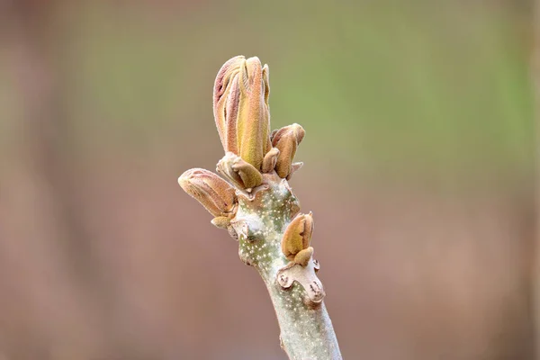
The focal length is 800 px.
What is the distance between the camera and the bud @ (x=243, y=108)? Round it.
approx. 12 cm

the bud @ (x=243, y=108) broader than 2 cm
no

